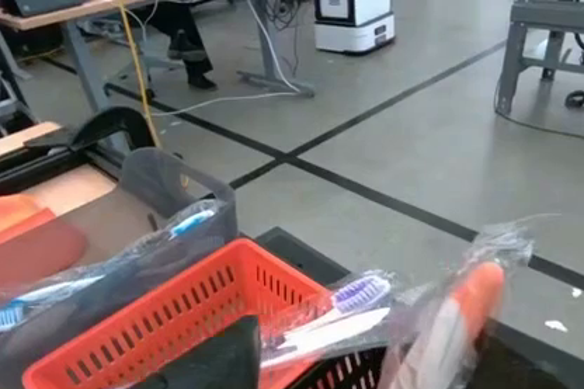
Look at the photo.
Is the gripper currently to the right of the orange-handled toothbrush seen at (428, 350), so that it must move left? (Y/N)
N
